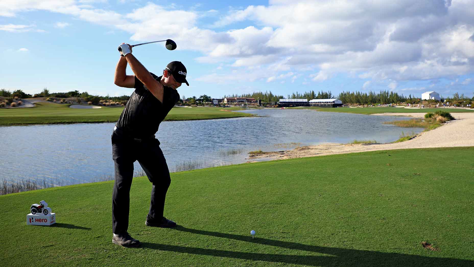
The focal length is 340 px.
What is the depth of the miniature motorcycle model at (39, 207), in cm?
478.5
